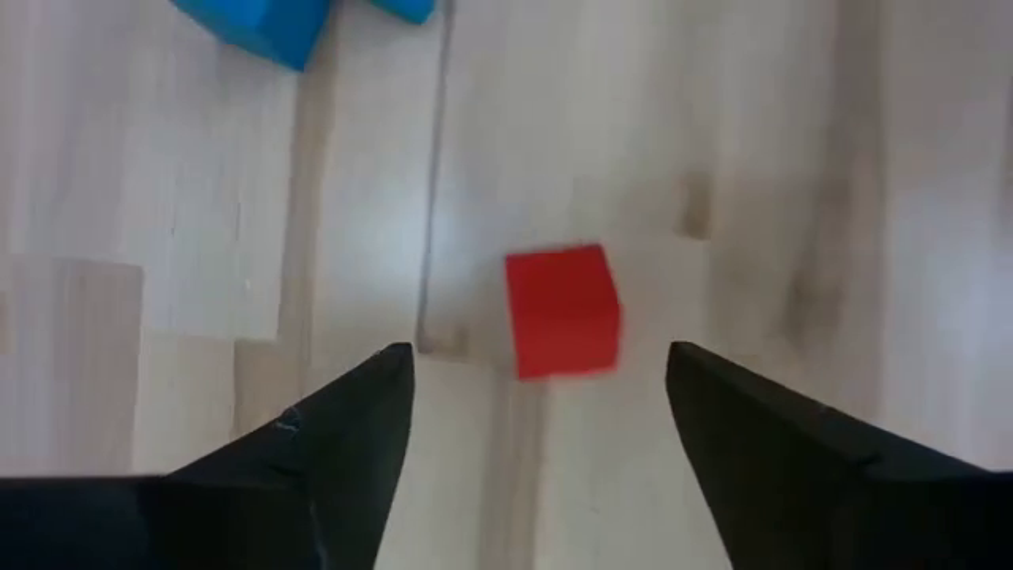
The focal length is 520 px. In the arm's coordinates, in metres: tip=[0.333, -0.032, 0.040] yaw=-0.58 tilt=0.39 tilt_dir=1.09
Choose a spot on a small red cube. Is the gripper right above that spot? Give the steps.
Small red cube: pixel (561, 311)
Where the gripper would land: (547, 350)
Gap right in the image ≈ 0.004 m
Gap up in the image ≈ 0.011 m
Image right, in the arm's axes = (cos(yaw), sin(yaw)) = (cos(-0.58), sin(-0.58)) = (0.836, -0.548)
Image up, in the arm's axes = (-sin(yaw), cos(yaw)) = (0.548, 0.836)
Move = gap right × image right + gap up × image up = 0.004 × (0.836, -0.548) + 0.011 × (0.548, 0.836) = (0.009, 0.007) m
Goal = tip + move = (0.333, -0.032) + (0.009, 0.007) = (0.342, -0.025) m
Distance to move = √(0.009² + 0.007²) = 0.011 m
Lined up (within 0.02 m)? 0.011 < 0.02, so yes
